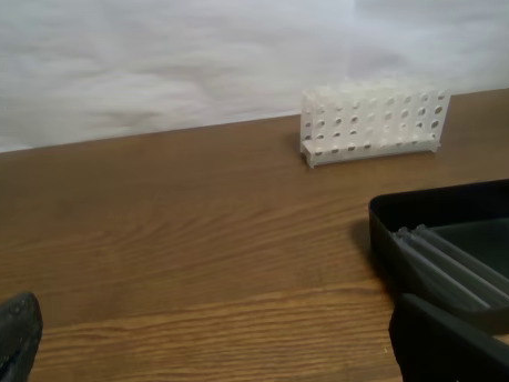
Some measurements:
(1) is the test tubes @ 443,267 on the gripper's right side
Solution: Yes
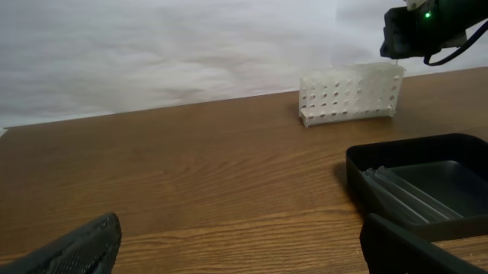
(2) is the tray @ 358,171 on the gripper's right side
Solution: Yes
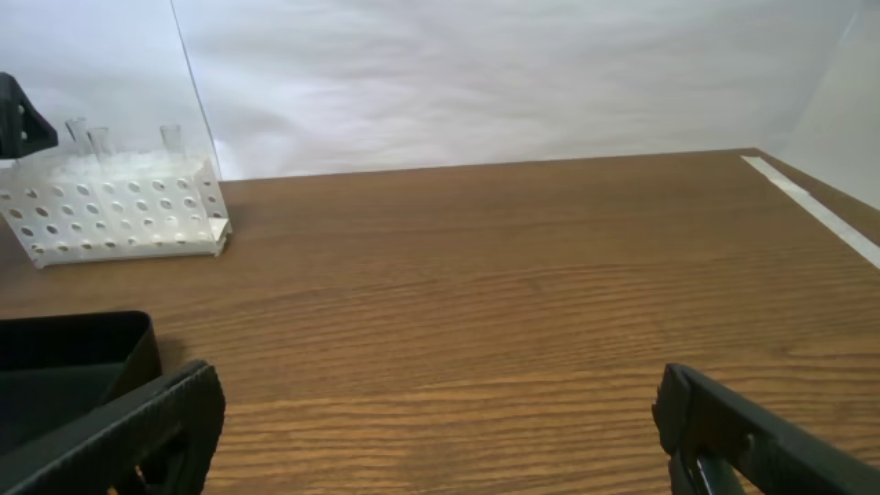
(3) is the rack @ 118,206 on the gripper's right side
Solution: No
